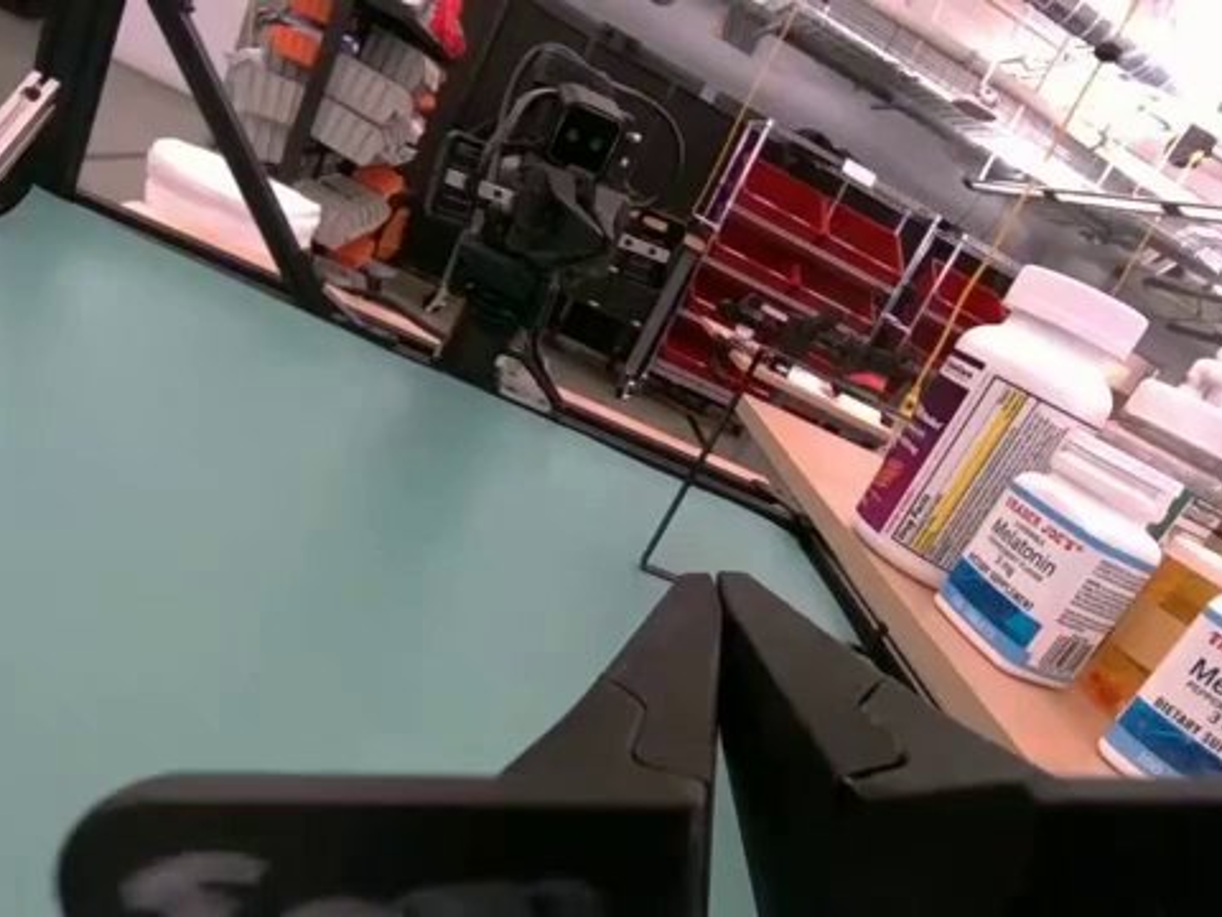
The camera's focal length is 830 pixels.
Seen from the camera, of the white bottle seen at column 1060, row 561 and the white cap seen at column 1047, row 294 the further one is the white cap.
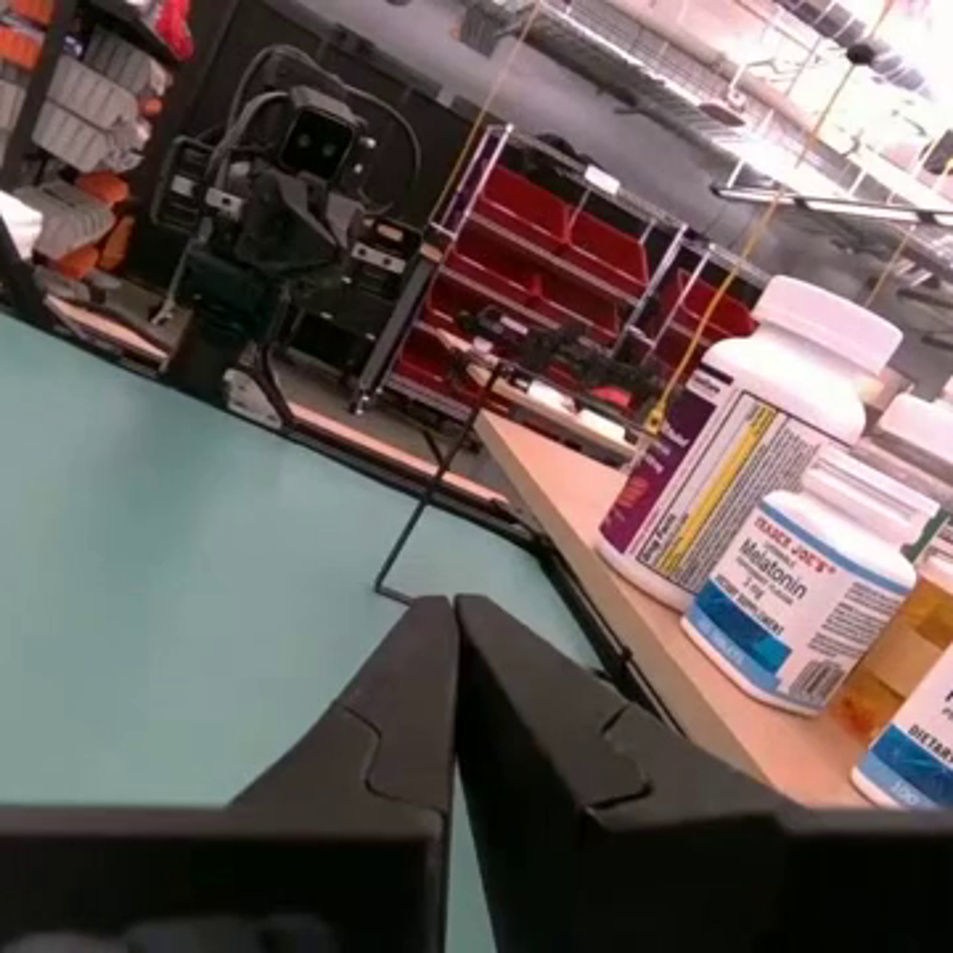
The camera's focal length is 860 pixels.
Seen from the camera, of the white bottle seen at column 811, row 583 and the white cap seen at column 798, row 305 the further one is the white cap.
